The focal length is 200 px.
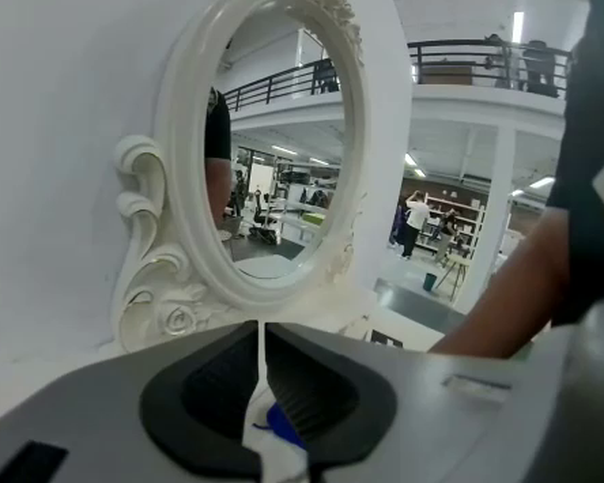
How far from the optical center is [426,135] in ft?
11.021

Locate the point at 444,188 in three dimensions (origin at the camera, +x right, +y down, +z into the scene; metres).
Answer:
(3.750, -1.280, 4.940)

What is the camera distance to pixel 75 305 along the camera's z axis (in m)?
0.169

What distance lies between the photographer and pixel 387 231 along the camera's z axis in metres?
1.166

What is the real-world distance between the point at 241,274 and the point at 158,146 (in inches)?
9.23

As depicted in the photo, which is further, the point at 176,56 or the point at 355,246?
the point at 355,246

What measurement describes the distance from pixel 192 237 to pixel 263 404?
35.6 centimetres

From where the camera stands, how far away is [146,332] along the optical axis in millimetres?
224

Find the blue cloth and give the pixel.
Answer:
[282, 425]

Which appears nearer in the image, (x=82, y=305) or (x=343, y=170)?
(x=82, y=305)

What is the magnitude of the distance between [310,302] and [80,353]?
1.764 feet

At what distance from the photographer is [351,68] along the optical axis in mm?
429

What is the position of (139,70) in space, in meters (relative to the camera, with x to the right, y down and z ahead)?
(-0.185, -0.207, 0.146)

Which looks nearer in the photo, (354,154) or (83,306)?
(83,306)

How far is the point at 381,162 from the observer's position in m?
0.752

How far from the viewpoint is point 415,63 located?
2.430 meters

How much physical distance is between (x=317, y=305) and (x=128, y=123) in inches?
23.28

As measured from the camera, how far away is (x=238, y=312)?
37.7 centimetres
